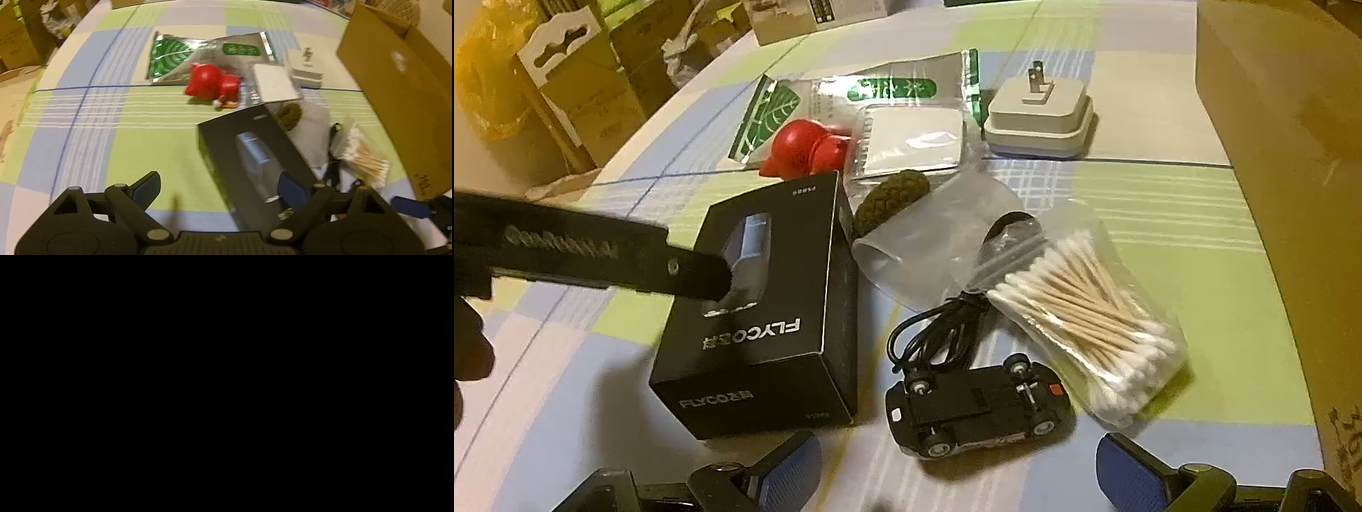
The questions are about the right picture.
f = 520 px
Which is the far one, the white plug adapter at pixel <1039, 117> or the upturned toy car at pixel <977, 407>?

The white plug adapter.

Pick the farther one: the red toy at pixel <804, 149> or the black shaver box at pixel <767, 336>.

The red toy.

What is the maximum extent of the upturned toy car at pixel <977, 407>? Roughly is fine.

~0.07 metres.

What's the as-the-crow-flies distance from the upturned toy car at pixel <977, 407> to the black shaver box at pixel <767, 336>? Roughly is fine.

~0.08 metres.

